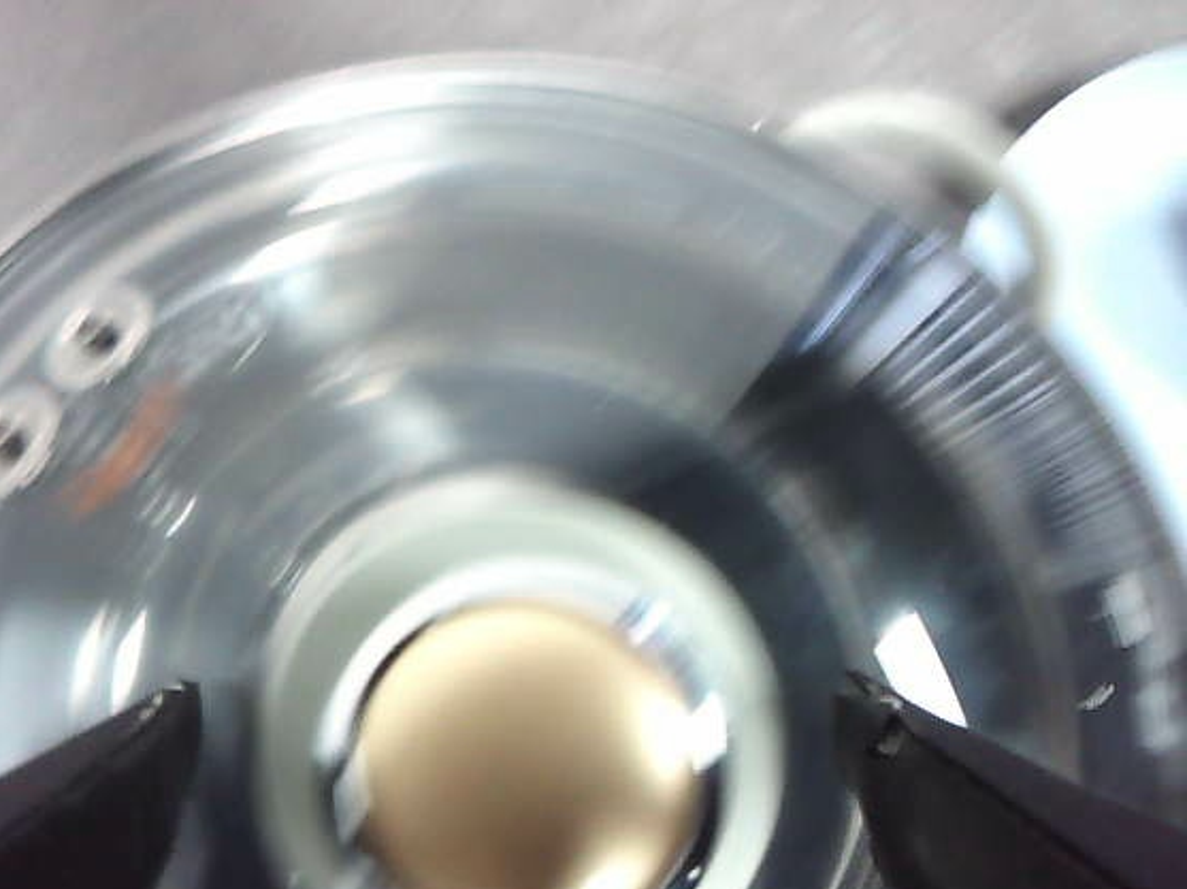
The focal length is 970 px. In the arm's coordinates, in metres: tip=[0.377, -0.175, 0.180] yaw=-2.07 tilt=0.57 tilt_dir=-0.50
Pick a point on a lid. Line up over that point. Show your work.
Lid: at (465, 384)
Where the gripper would land: (520, 708)
Error right in the image ≈ -0.011 m
Error up in the image ≈ 0.067 m
Image right, in the arm's axes = (cos(yaw), sin(yaw)) = (cos(-2.07), sin(-2.07)) = (-0.479, -0.878)
Image up, in the arm's axes = (-sin(yaw), cos(yaw)) = (0.878, -0.479)
Move = error right * image right + error up * image up = -0.011 * (-0.479, -0.878) + 0.067 * (0.878, -0.479) = (0.064, -0.022) m
Goal = tip + move = (0.377, -0.175) + (0.064, -0.022) = (0.441, -0.197) m
Distance to move = sqrt(0.064^2 + (-0.022)^2) = 0.068 m
Lined up before moving (within 0.02 m)? 0.068 >= 0.02, so no
